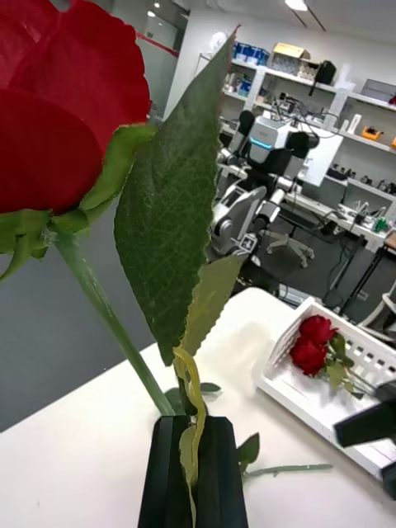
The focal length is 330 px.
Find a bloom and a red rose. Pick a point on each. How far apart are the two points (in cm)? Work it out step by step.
Bloom: at (305, 355), depth ≈ 69.2 cm
Red rose: at (318, 331), depth ≈ 71.7 cm
Offset in the image plane ≈ 5.9 cm
Depth offset = 71.7 − 69.2 = 2.5 cm
Total distance = √(offset in the image plane² + depth offset²) = √(5.9² + 2.5²) = 6.4 cm
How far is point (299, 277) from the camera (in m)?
3.166
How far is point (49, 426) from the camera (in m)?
0.448
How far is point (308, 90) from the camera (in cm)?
507.0
